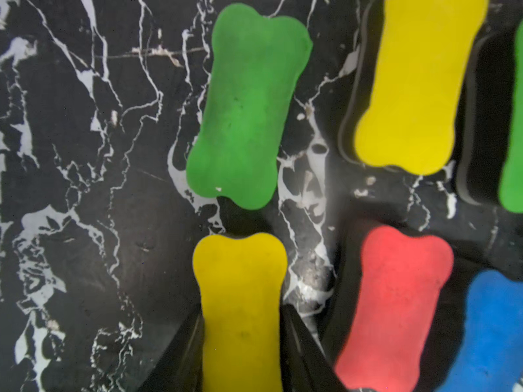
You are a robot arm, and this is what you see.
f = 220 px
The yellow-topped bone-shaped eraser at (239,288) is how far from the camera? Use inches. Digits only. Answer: 3.4
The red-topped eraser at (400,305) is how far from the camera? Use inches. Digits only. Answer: 4.0
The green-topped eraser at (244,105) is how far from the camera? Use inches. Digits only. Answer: 3.4
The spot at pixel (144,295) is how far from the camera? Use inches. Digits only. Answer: 4.4
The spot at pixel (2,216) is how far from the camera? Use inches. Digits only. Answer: 4.0
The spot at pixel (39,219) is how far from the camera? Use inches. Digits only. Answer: 4.1
